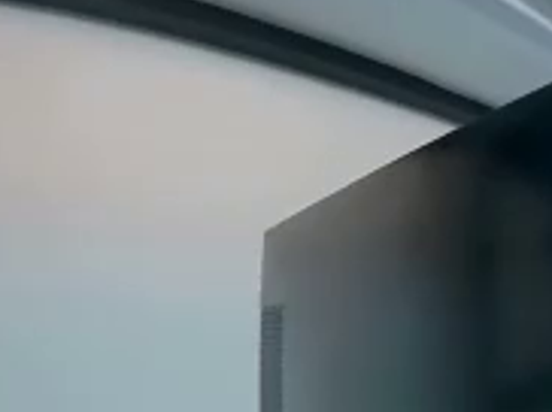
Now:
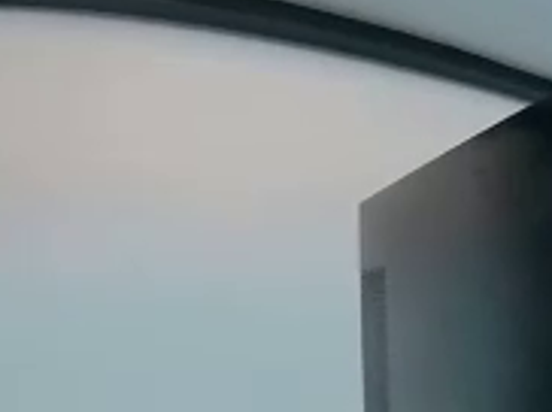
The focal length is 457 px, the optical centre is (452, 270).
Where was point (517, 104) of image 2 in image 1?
[444, 127]
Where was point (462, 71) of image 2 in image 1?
[391, 89]
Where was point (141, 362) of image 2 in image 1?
[41, 383]
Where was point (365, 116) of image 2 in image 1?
[295, 132]
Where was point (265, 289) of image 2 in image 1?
[177, 310]
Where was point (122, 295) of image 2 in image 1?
[24, 310]
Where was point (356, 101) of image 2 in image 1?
[287, 116]
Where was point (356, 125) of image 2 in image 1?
[285, 141]
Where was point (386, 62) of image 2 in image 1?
[322, 77]
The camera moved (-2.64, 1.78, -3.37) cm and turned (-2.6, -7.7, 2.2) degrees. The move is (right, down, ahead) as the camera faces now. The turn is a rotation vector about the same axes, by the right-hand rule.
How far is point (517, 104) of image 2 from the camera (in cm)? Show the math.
Same point in image 1: (444, 127)
Lens distortion: too large to triangulate
Depth by eye: about 126.1 cm
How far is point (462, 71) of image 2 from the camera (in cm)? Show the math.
Same point in image 1: (391, 89)
Lens distortion: too large to triangulate
Depth by eye: about 113.4 cm
